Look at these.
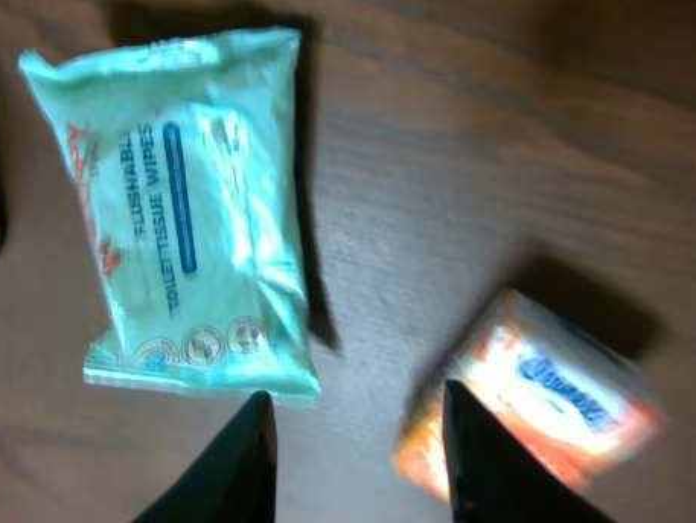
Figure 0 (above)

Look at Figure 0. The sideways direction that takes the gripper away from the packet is right.
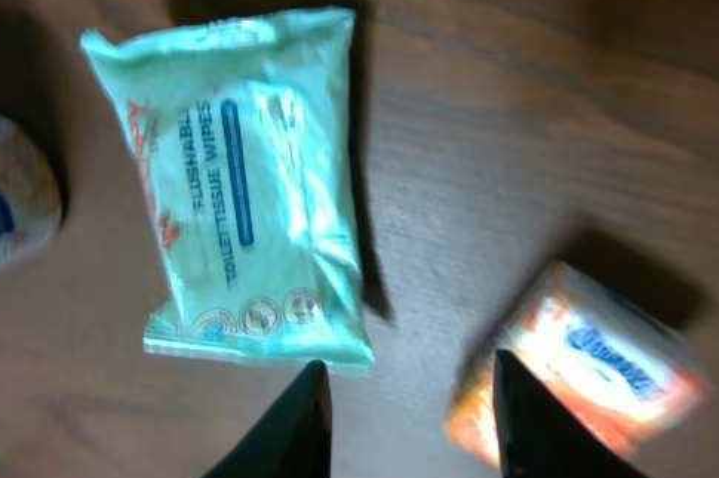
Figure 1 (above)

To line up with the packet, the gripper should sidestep left.
